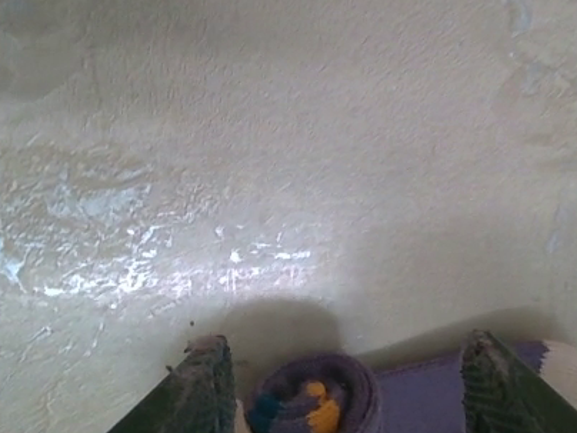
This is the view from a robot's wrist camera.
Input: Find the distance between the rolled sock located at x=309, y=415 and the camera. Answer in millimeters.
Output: I'd estimate 173 mm.
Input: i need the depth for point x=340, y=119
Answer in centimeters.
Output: It's about 16.7 cm away.
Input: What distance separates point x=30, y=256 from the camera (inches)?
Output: Somewhere near 6.2 in.
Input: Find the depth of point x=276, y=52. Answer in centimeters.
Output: Looks like 15.5 cm.
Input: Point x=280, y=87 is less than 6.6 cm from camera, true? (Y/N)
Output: N
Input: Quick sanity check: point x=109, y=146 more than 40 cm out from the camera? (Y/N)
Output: N
